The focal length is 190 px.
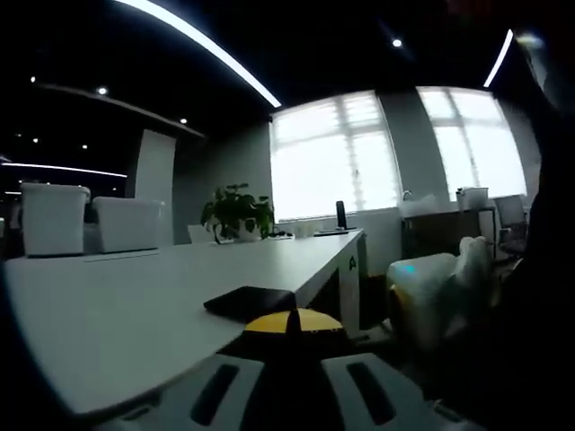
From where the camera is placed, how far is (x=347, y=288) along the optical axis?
0.440m

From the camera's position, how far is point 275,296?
12.9cm

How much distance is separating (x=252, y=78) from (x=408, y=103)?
2.174 m

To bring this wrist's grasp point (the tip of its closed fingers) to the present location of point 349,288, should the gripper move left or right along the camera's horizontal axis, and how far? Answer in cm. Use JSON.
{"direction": "right", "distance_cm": 15.4}

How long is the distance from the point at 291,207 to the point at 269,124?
4.753ft

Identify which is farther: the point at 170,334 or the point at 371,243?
the point at 371,243

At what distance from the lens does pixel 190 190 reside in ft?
11.219

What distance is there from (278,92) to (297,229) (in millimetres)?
2739

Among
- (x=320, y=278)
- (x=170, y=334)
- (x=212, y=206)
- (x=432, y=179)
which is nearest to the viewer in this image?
(x=170, y=334)

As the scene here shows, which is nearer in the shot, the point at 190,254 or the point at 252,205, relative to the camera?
the point at 190,254

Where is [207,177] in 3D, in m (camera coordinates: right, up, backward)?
(-1.629, 0.763, -3.267)

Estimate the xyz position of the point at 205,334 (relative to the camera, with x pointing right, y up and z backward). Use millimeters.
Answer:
(-51, -67, -85)

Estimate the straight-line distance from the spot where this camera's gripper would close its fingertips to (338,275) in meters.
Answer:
0.245

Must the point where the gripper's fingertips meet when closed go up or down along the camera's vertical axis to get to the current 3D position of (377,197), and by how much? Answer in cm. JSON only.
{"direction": "up", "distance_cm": 31.3}

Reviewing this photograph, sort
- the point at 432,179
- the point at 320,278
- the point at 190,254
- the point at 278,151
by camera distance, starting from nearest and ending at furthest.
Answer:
the point at 320,278, the point at 190,254, the point at 432,179, the point at 278,151

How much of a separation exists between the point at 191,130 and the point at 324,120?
92.83 inches

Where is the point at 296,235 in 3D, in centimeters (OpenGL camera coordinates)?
(1.4, -9.6, -101.5)

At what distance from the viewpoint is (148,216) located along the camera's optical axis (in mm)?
722

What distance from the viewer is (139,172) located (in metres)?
2.176

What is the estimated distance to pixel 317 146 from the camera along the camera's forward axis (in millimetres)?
2566

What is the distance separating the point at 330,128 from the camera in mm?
2505

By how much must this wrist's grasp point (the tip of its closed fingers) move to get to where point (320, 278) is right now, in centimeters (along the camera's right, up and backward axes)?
(3.7, -2.7, -10.6)

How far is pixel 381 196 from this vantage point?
2.221 meters

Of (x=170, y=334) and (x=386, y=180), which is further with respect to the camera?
(x=386, y=180)

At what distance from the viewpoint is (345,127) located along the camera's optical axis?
2421 mm

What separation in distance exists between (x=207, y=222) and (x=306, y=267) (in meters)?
0.825

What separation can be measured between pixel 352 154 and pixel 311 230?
176.4 cm
